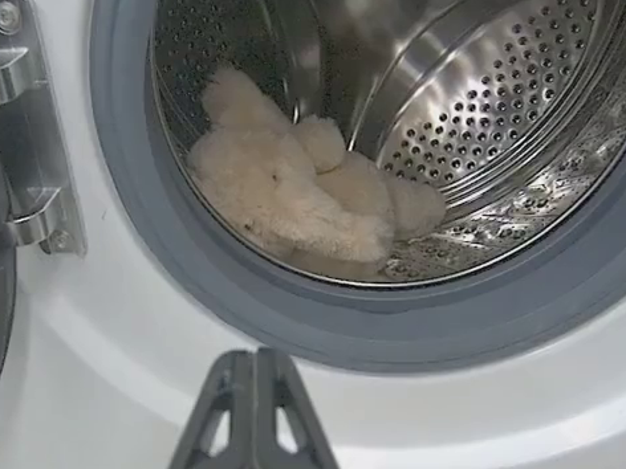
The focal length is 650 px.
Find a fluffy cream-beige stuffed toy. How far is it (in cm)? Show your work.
Position in the image: (300, 191)
Endpoints: (211, 128), (392, 249)
Apparent span = sqrt((392 - 211)**2 + (249 - 128)**2) = 218 px
Real span ~ 16.7 cm
Distance = focal length * real span / apparent span = 650 * 16.7 / 218 = 49.8 cm
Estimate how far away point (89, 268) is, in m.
0.40
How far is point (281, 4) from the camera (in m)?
0.64
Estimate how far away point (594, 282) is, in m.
0.38
